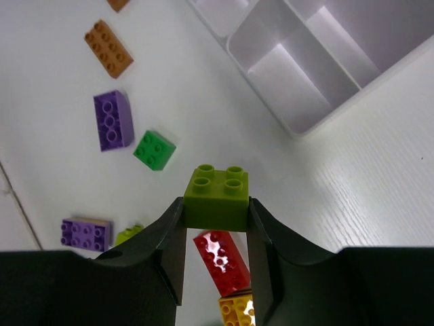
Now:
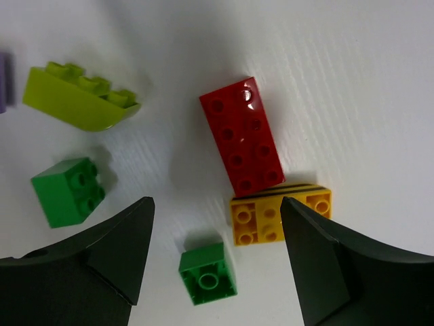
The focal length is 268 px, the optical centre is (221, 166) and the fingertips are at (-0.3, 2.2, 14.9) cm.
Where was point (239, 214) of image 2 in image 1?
[222, 308]
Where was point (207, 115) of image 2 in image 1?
[198, 247]
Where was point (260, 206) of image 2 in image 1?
[235, 303]
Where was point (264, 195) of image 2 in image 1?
[237, 295]
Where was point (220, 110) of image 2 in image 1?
[204, 244]
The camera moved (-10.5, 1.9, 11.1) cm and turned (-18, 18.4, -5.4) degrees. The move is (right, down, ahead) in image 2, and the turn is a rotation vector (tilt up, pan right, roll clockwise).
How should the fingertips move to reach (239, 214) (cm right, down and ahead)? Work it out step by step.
Match in image 1: (222, 308)
Lens distortion: small
Corrected for the turn = (222, 308) rotated by (18, -18.4, 5.4) degrees = (128, 213)
Parallax in x = 128 − 239 = -111 px
Pixels from centre = 128 − 221 = -93 px
Depth = (focal length × move right − pixels from centre × move ahead) / parallax = (268 × (-10.5) − (-93) × 11.1) / (-111) = (-2814 − (-1032.3)) / (-111) = -1781.7 / (-111) = 16.1 cm
Right of the camera = (x − centre x) × depth / focal length = (239 − 221) × 16.1 / 268 = 1.1 cm
Down from the camera = (y − centre y) × depth / focal length = (214 − 166) × 16.1 / 268 = 2.9 cm
From the fingertips = (right, down, depth) − fingertips = (1.1, 2.9, 16.1) − (-0.3, 2.2, 14.9) = (1.4, 0.7, 1.2) cm
Between the fingers? maybe
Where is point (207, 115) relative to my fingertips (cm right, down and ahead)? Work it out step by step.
Match in image 1: (198, 247)
Lens distortion: small
Corrected for the turn = (198, 247) rotated by (18, -18.4, 5.4) degrees = (104, 156)
Parallax in x = 104 − 207 = -103 px
Pixels from centre = 104 − 221 = -117 px
Depth = (focal length × move right − pixels from centre × move ahead) / parallax = (268 × (-10.5) − (-117) × 11.1) / (-103) = (-2814 − (-1298.7)) / (-103) = -1515.3 / (-103) = 14.7 cm
Right of the camera = (x − centre x) × depth / focal length = (207 − 221) × 14.7 / 268 = -0.8 cm
Down from the camera = (y − centre y) × depth / focal length = (115 − 166) × 14.7 / 268 = -2.8 cm
From the fingertips = (right, down, depth) − fingertips = (-0.8, -2.8, 14.7) − (-0.3, 2.2, 14.9) = (-0.5, -5.0, -0.2) cm
Between the fingers? no
